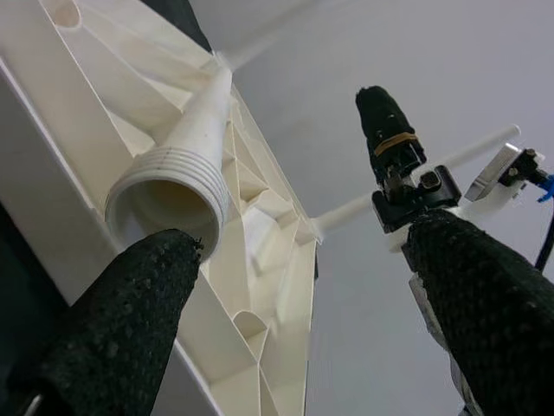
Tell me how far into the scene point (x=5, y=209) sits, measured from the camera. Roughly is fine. 13 centimeters
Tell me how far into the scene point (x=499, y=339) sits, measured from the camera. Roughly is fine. 6 centimeters
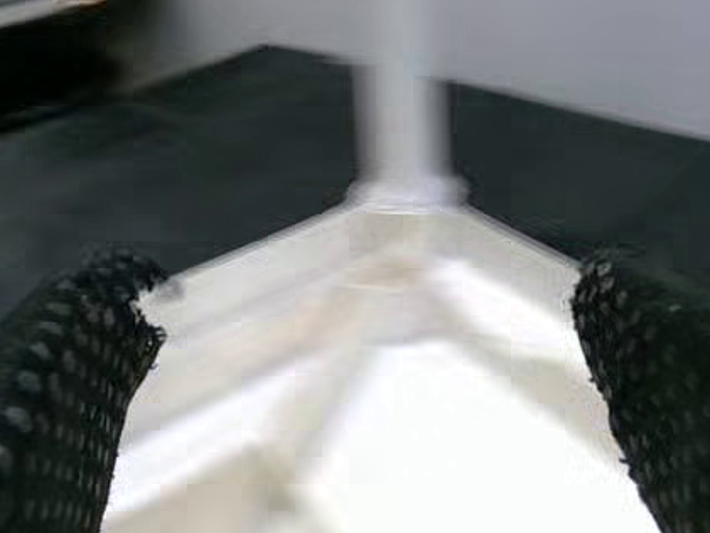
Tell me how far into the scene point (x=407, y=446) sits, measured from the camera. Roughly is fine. 28 centimeters
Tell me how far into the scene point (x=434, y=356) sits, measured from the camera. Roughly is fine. 32 centimeters
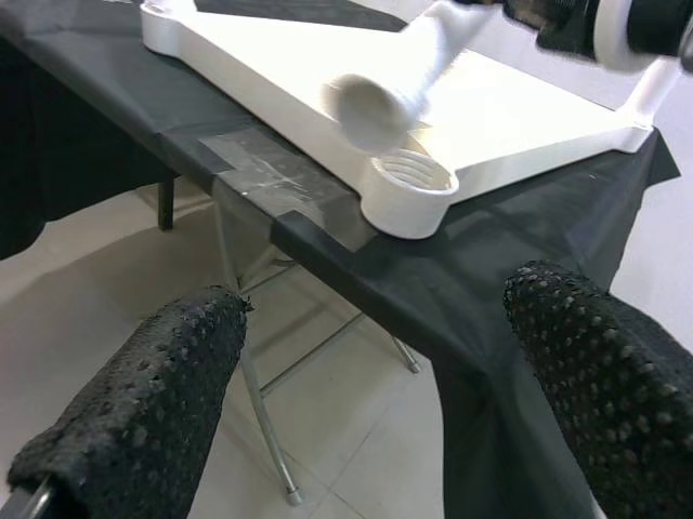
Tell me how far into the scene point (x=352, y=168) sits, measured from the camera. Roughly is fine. 30 centimeters
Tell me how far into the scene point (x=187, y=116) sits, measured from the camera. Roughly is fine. 33 centimeters
